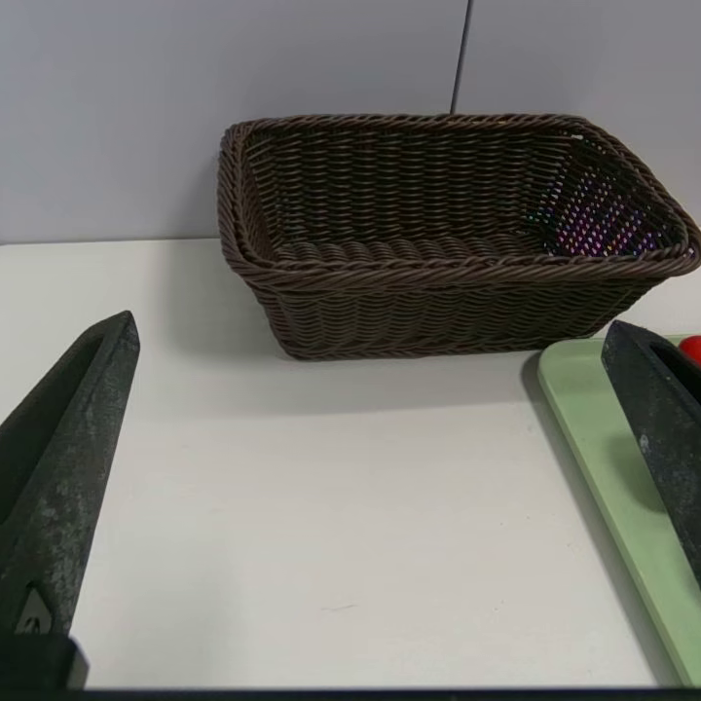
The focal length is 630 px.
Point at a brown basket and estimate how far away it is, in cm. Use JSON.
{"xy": [459, 302], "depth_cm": 38.7}
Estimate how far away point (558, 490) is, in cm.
36.1
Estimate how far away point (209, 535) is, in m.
0.336
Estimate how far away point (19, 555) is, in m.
0.071
